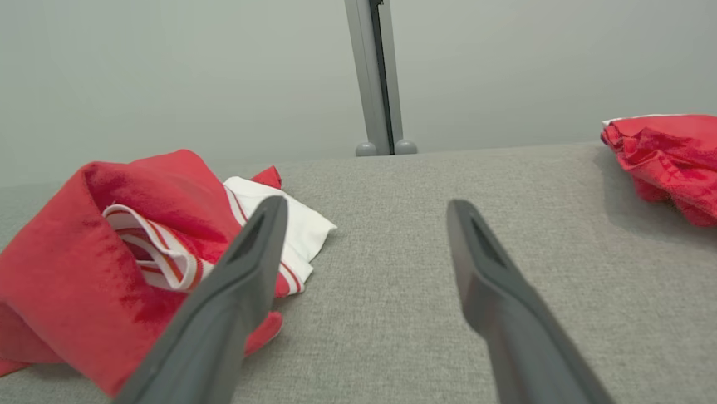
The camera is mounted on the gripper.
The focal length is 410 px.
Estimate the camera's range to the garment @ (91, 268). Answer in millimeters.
181
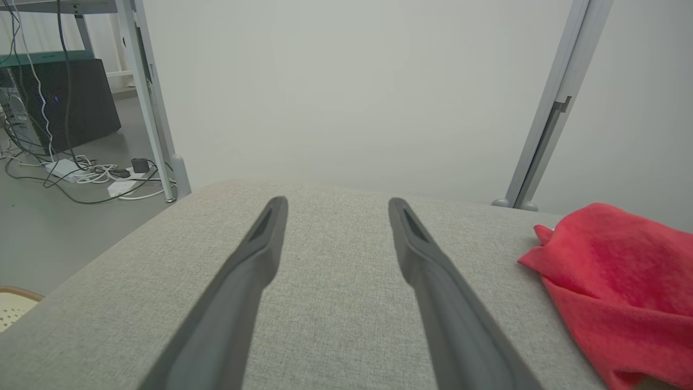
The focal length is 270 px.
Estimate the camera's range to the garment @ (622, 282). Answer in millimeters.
205
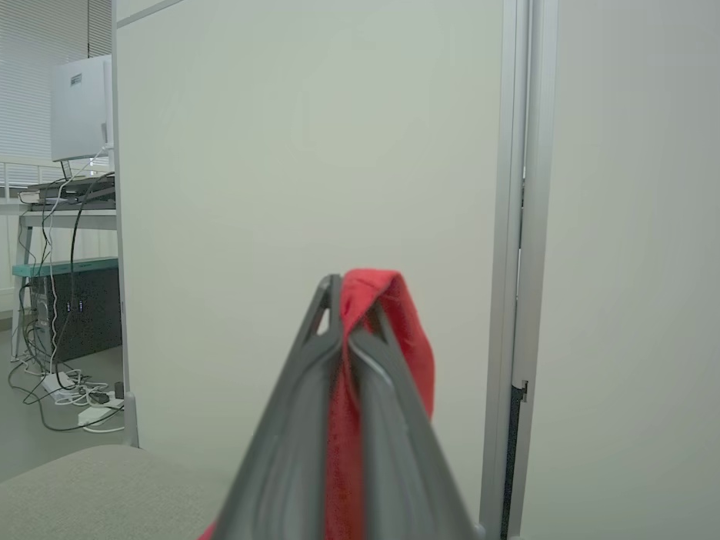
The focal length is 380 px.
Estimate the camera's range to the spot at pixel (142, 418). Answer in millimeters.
1041
